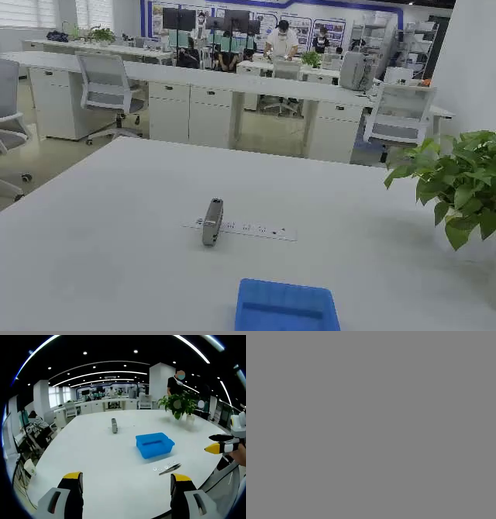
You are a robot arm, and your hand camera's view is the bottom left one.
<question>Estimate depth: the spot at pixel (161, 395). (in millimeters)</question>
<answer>Around 2740 mm.</answer>
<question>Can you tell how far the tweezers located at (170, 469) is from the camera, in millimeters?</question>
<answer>Around 278 mm.</answer>
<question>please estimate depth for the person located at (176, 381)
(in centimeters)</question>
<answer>Around 116.5 cm.</answer>
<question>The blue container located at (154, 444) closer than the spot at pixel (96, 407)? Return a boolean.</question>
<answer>True</answer>
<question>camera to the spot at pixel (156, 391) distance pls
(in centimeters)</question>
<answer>Around 296.7 cm.</answer>
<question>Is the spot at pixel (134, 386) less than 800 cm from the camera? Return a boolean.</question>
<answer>True</answer>
